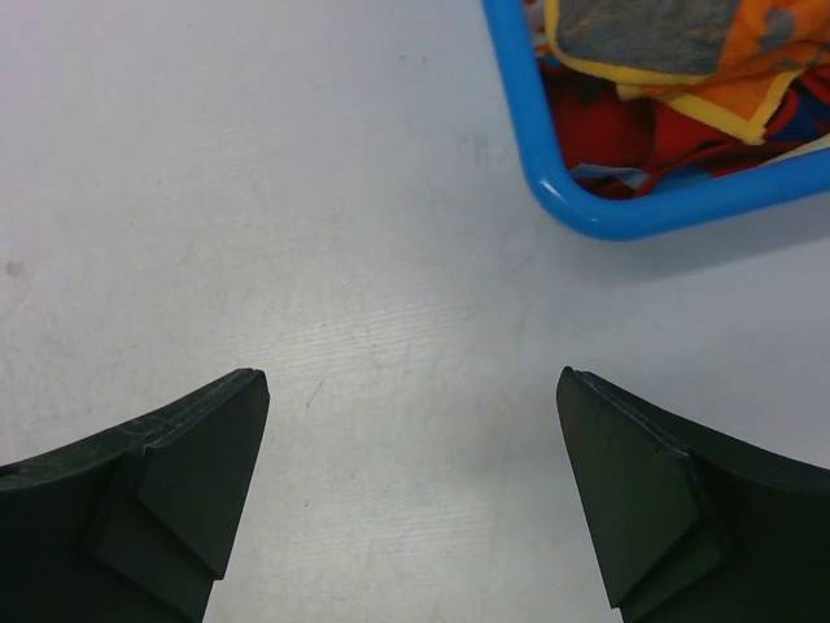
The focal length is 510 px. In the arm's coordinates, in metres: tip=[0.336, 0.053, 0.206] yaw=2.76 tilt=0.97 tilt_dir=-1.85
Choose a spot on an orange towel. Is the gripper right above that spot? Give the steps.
Orange towel: at (721, 61)
Where the gripper would land: (449, 366)
Offset right in the image ≈ 0.137 m
Offset up in the image ≈ 0.147 m
Image right, in the arm's axes = (cos(yaw), sin(yaw)) = (cos(2.76), sin(2.76)) = (-0.928, 0.372)
Image up, in the arm's axes = (-sin(yaw), cos(yaw)) = (-0.372, -0.928)
Move = offset right × image right + offset up × image up = 0.137 × (-0.928, 0.372) + 0.147 × (-0.372, -0.928) = (-0.182, -0.085) m
Goal = tip + move = (0.336, 0.053) + (-0.182, -0.085) = (0.154, -0.032) m
Distance to move = √((-0.182)² + (-0.085)²) = 0.201 m
Lined up (within 0.02 m)? 0.201 ≥ 0.02, so no
